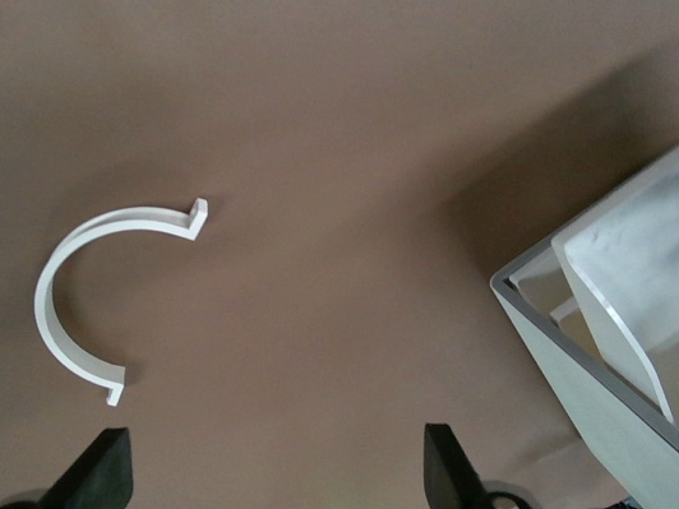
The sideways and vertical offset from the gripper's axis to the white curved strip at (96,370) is 17.1 cm to the left and 6.2 cm down.
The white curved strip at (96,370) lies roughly 30.4 cm from the fingertips.
